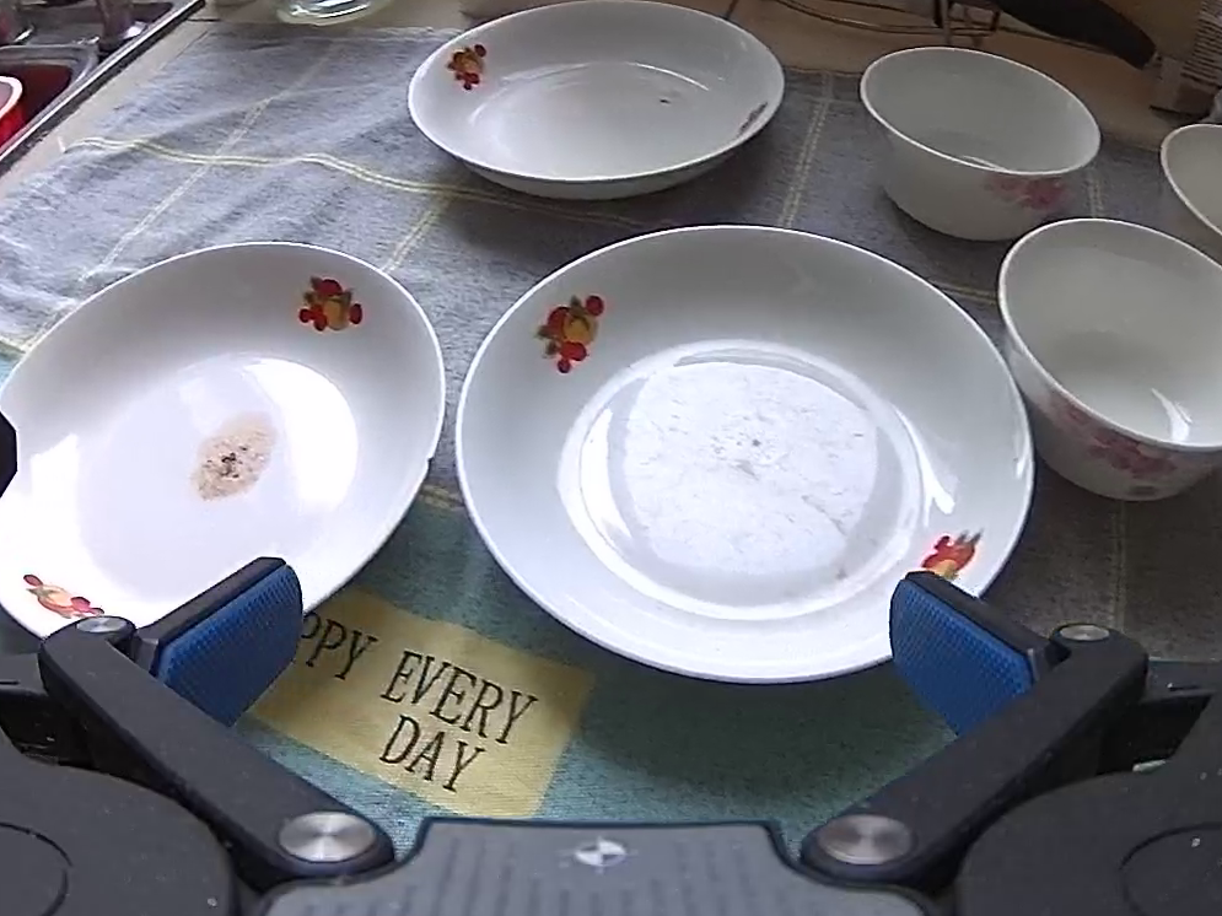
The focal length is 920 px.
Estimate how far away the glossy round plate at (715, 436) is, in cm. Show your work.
Physical span ≈ 17.6 cm
Edges: (458, 453), (1031, 453)
Apparent span = 1031 − 458 = 573 px
Depth = focal length × physical span ÷ apparent span = 920 × 17.6 ÷ 573 = 28.3 cm
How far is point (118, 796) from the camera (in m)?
0.05
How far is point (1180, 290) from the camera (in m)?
0.29
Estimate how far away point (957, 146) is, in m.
0.41
